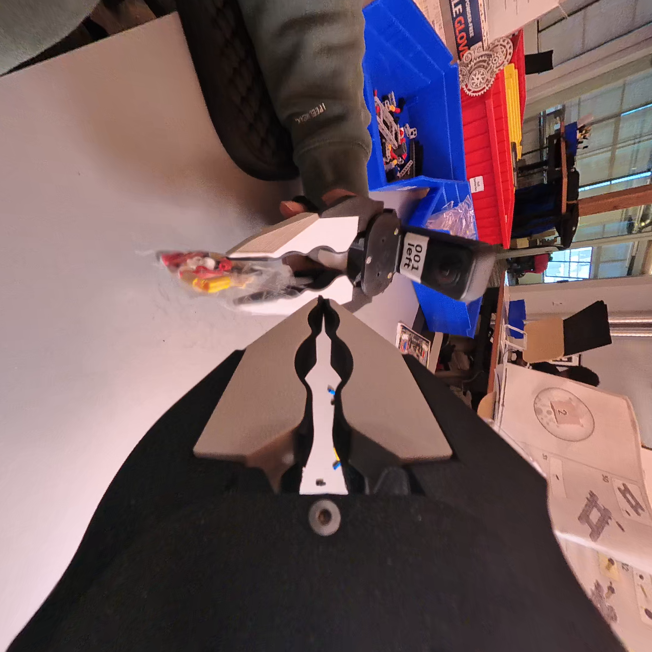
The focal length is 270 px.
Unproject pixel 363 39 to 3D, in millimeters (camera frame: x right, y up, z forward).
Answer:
(36, 280, 267)

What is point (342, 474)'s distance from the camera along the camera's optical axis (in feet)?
1.340

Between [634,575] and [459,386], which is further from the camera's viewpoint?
[459,386]

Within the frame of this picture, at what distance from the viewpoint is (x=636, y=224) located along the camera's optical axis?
4784 millimetres

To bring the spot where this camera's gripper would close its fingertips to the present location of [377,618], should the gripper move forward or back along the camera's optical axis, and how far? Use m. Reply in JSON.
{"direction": "back", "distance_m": 0.114}

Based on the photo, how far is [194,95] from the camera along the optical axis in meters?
0.237

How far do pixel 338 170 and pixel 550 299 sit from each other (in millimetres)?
5616

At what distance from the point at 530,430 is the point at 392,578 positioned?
52.5cm

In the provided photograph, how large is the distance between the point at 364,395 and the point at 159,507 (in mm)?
53

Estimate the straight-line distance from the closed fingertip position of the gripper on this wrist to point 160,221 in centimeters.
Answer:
16.2

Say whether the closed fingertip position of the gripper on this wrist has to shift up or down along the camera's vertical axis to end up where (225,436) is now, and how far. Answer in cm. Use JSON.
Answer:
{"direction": "down", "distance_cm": 4.2}

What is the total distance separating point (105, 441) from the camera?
0.190 meters

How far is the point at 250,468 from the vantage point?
0.199ft

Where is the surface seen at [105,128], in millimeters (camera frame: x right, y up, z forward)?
(-153, 137, 190)

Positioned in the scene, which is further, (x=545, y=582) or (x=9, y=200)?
(x=9, y=200)

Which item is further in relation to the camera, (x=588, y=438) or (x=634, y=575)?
(x=588, y=438)

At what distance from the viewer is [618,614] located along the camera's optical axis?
32.4 cm

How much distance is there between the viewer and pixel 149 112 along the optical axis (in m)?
0.211

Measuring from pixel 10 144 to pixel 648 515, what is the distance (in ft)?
2.413

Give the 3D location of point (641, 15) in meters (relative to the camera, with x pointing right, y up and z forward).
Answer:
(5.213, 5.118, 4.513)

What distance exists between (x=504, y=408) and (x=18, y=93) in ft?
2.050

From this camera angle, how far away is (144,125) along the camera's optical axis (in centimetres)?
20.9

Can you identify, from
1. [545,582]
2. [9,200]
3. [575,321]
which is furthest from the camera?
[575,321]

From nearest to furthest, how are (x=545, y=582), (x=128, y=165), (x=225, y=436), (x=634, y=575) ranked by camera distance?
(x=545, y=582)
(x=225, y=436)
(x=128, y=165)
(x=634, y=575)

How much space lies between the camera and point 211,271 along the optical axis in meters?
0.154

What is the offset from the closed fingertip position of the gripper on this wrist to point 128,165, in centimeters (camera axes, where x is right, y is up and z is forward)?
(-14.5, 10.3, 4.8)

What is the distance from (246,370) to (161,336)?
0.550 feet
